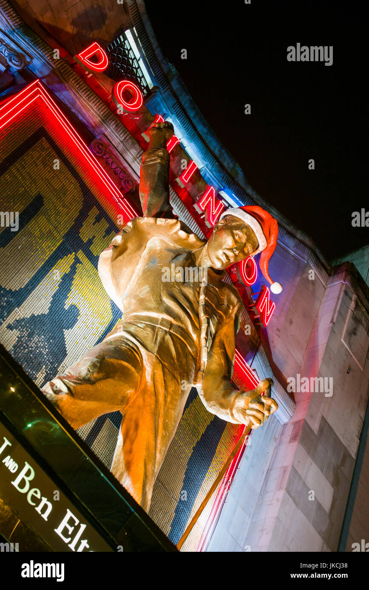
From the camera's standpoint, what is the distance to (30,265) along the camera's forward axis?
6762 mm

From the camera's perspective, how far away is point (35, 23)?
31.8ft

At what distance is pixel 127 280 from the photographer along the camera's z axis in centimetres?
615

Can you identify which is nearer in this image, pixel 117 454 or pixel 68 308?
pixel 117 454

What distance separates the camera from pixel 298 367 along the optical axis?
1241cm

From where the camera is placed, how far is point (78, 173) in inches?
322

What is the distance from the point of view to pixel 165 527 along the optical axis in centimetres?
728

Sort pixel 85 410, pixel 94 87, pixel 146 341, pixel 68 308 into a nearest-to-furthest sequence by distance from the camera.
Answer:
pixel 85 410 < pixel 146 341 < pixel 68 308 < pixel 94 87

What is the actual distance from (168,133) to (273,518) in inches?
256

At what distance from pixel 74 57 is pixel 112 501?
8.70m

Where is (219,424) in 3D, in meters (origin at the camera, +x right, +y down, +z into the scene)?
(0.57, 2.07, 8.88)

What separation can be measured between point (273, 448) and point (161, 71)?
26.2 ft

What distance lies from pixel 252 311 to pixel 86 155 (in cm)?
471

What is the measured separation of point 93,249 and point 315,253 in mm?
7977

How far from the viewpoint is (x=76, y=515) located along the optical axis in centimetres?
301

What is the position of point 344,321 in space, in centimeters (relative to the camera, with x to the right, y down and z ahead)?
(389, 65, 1347)

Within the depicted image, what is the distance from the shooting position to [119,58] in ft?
37.2

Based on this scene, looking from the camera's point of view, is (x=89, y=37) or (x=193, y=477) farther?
(x=89, y=37)

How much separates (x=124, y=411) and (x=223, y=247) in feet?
6.95

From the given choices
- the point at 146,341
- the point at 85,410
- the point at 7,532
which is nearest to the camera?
the point at 7,532

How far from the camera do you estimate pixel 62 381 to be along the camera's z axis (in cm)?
427

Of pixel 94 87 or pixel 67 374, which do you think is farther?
pixel 94 87

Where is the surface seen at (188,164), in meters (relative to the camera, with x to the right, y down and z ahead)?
(0.07, -2.63, 11.23)
